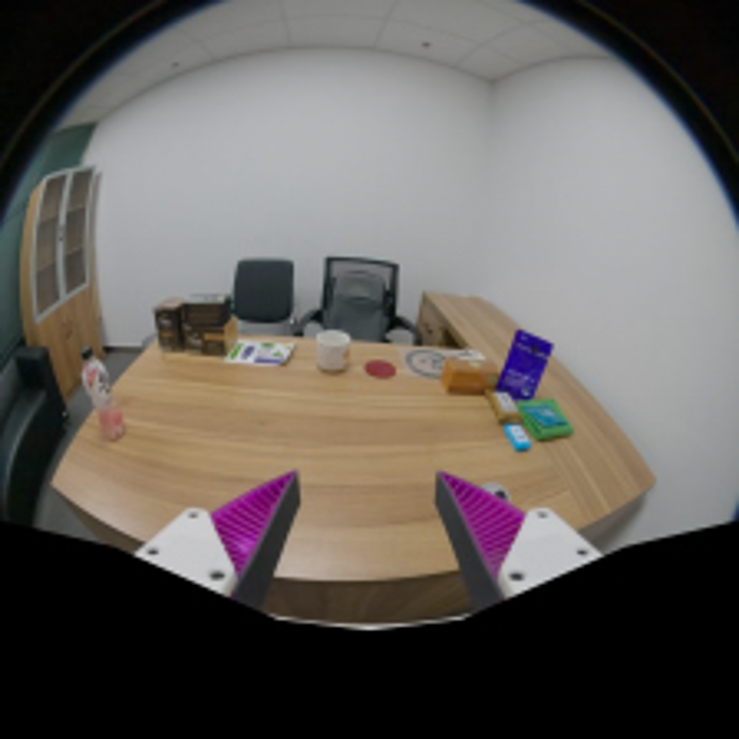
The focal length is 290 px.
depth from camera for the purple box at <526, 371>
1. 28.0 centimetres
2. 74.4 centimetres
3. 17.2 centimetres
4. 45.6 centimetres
2
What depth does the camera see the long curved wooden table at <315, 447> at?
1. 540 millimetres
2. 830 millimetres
1
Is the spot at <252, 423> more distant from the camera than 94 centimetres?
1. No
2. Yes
1
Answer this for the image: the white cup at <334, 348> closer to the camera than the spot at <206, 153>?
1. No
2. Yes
2
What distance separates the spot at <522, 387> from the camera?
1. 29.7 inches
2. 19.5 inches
1
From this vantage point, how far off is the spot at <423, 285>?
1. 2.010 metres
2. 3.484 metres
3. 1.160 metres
1
